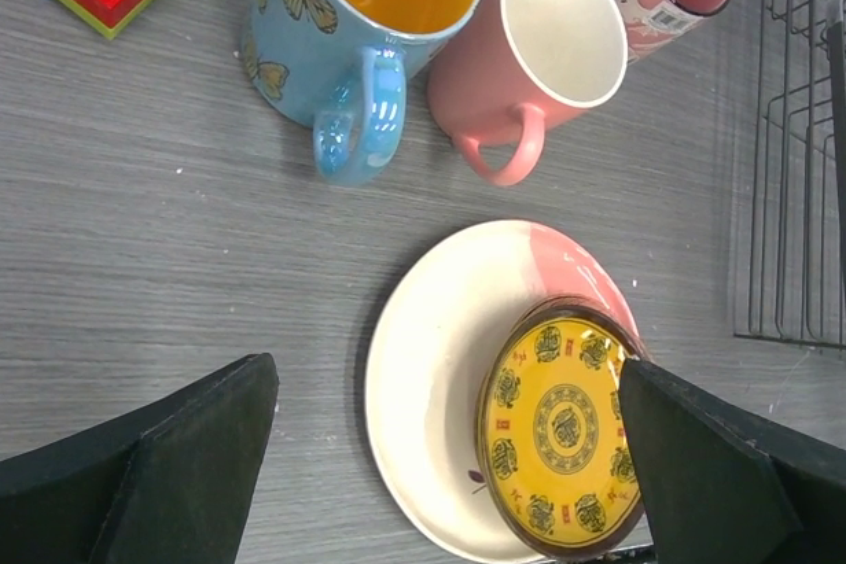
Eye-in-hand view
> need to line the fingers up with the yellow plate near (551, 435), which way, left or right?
Right for the yellow plate near (551, 435).
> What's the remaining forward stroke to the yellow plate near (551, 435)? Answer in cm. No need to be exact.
Around 9 cm forward.
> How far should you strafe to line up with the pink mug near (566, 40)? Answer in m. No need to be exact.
It's 0.07 m right.
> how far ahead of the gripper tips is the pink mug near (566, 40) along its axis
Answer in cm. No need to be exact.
About 24 cm.
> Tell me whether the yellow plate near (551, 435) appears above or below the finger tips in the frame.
In the frame, the yellow plate near (551, 435) is below the finger tips.
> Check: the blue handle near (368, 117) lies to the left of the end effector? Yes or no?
Yes.
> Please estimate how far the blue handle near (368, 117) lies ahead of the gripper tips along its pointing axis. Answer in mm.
About 131 mm, forward only.
